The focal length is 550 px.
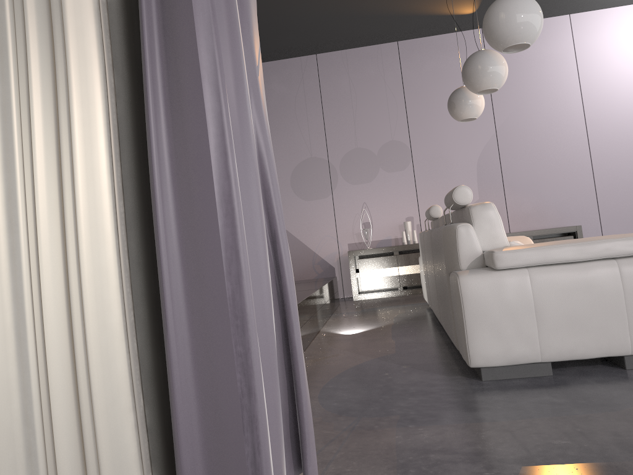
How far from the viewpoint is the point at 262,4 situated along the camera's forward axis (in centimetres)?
525

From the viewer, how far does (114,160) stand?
92 centimetres

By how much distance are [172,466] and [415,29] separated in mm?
6062

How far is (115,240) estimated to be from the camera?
0.86m

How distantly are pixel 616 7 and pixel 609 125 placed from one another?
138 cm

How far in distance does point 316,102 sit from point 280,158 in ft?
2.68

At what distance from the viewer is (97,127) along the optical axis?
2.85ft

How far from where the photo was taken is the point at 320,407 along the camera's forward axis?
85.1 inches

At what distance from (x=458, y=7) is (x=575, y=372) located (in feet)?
15.0

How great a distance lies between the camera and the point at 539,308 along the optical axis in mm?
2227

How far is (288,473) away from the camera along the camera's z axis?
54.8 inches

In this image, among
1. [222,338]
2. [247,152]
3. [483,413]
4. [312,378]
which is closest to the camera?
[222,338]

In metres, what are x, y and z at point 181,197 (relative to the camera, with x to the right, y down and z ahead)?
(-0.22, -0.02, 0.87)

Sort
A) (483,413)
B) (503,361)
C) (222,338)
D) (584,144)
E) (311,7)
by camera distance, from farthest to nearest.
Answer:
(584,144) > (311,7) > (503,361) > (483,413) > (222,338)

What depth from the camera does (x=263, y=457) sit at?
2.96ft

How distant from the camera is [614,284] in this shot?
2.20m

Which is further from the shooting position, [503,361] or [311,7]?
[311,7]

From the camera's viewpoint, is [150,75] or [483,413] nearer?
[150,75]

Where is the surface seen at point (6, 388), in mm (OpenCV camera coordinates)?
(-351, 201, 620)

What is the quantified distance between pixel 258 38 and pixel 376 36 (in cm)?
517

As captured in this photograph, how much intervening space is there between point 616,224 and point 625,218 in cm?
12

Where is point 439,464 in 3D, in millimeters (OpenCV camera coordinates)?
(338, 696, 1500)

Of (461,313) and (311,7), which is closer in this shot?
(461,313)
